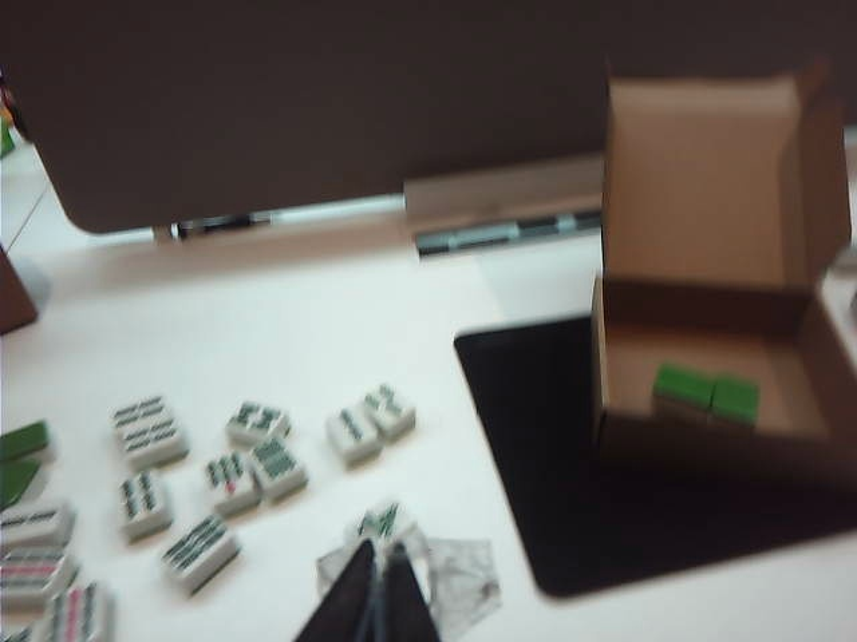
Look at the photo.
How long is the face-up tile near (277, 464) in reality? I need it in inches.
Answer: 1.9 inches
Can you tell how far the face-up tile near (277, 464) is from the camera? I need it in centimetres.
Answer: 48.1 centimetres
